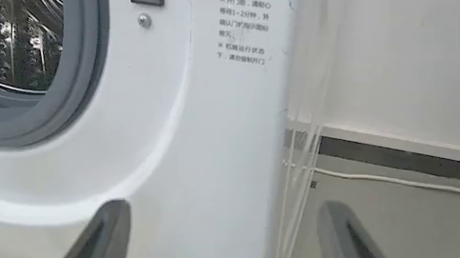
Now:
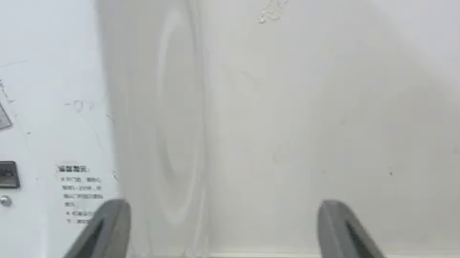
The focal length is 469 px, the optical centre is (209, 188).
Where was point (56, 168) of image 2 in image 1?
out of view
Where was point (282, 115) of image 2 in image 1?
out of view
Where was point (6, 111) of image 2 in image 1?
out of view
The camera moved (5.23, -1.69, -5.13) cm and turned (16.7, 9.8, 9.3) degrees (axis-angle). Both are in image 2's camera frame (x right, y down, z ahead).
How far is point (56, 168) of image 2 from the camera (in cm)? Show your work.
In image 1: out of view, so can't triangulate
Depth by eye ≈ 32.4 cm
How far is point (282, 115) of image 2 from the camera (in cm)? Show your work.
In image 1: out of view, so can't triangulate
Depth by eye ≈ 83.3 cm
